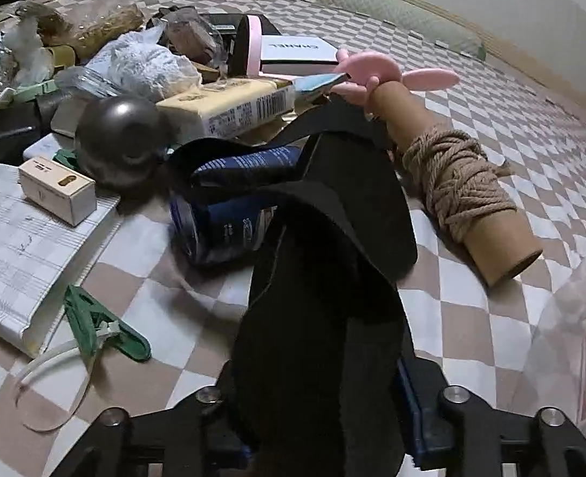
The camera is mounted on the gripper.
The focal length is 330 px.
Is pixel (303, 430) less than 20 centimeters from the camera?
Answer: Yes
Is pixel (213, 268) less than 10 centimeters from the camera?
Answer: No
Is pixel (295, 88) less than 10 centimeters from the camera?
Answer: No
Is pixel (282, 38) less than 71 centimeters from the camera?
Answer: Yes
